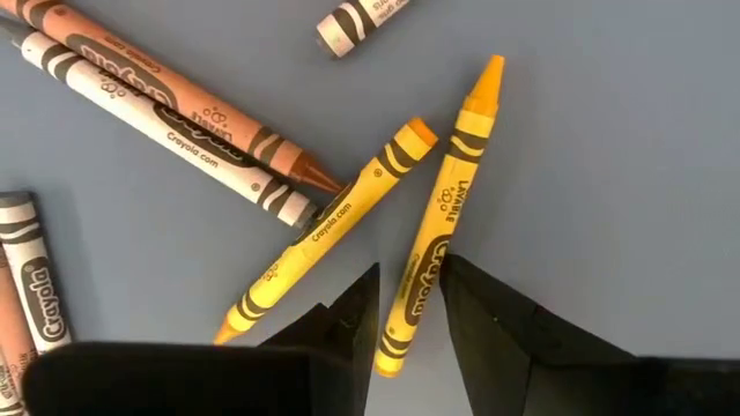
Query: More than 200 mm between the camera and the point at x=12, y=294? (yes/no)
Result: no
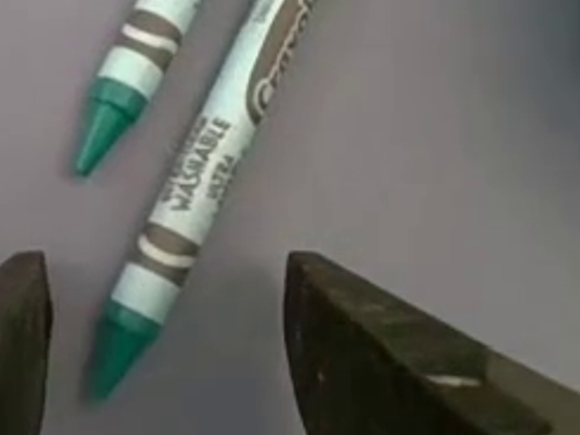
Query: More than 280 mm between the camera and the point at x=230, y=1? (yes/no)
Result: no
